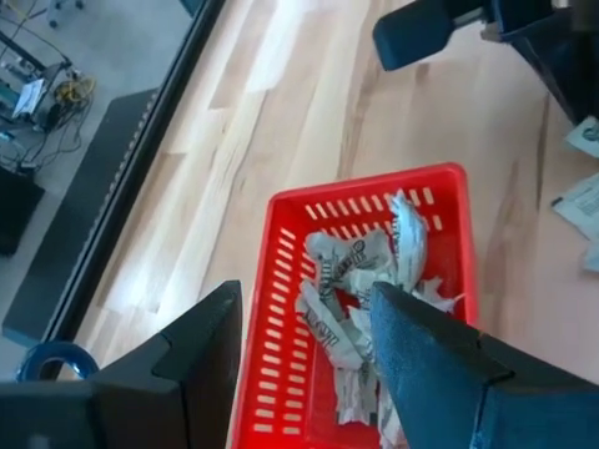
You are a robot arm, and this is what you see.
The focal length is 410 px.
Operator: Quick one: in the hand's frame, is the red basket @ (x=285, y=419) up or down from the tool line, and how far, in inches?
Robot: down by 4.8
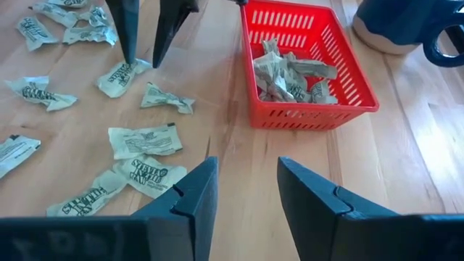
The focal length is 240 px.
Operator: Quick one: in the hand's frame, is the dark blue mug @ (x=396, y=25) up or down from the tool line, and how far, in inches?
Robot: up by 3.0
